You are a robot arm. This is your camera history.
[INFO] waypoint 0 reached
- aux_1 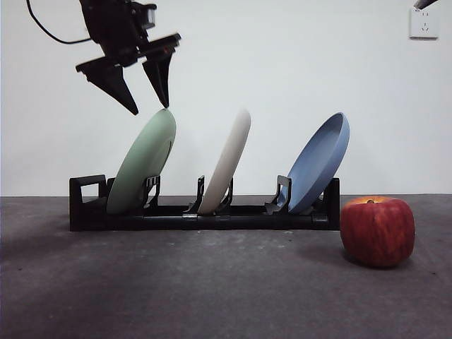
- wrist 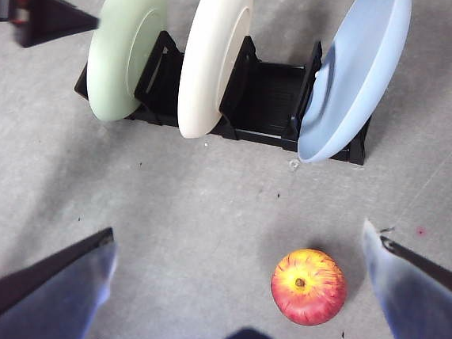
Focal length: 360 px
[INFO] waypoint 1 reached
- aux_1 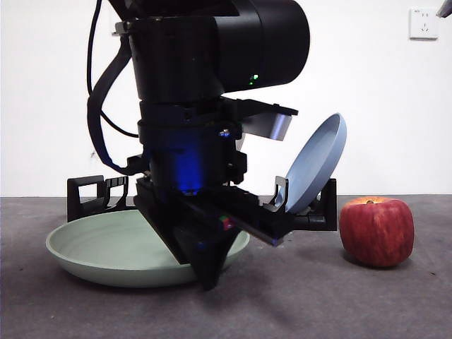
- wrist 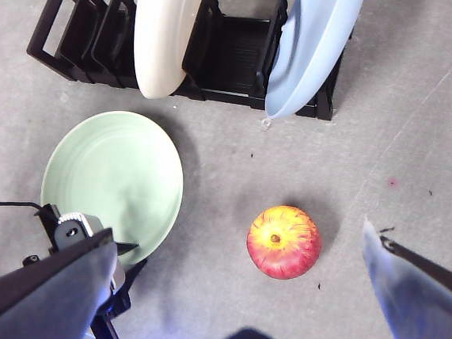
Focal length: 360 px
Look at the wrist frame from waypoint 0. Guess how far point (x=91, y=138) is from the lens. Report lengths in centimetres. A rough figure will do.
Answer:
About 58 centimetres.
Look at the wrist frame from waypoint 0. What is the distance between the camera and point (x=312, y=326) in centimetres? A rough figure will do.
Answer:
About 6 centimetres.
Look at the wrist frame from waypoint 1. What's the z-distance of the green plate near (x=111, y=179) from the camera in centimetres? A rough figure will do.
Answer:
About 48 centimetres.
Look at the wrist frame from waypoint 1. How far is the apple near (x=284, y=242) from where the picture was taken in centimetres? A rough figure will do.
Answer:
About 33 centimetres.
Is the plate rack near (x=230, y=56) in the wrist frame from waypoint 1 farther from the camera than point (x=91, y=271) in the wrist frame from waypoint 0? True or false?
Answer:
True.
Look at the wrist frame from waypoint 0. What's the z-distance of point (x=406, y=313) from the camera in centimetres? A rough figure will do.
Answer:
About 9 centimetres.
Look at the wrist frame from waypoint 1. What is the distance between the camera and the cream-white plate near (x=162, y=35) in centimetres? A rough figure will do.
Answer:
About 32 centimetres.
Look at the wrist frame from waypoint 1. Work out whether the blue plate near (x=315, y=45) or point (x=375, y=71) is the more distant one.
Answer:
Point (x=375, y=71).
